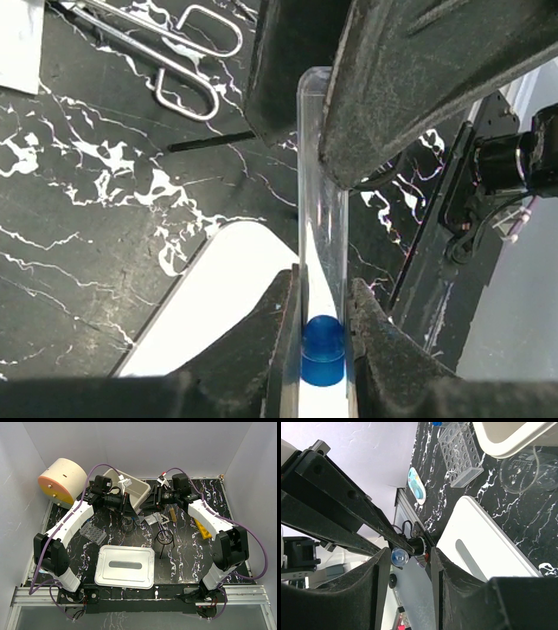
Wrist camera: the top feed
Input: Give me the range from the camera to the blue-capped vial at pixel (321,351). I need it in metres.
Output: 0.128 metres.
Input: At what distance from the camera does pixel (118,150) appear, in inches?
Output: 13.8 inches.
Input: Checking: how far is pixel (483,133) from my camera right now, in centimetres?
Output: 57.9 centimetres.
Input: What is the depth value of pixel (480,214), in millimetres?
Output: 560 millimetres.
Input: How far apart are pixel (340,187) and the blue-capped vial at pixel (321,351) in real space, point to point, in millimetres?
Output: 42 millimetres.
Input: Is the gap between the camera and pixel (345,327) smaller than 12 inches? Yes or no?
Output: Yes.
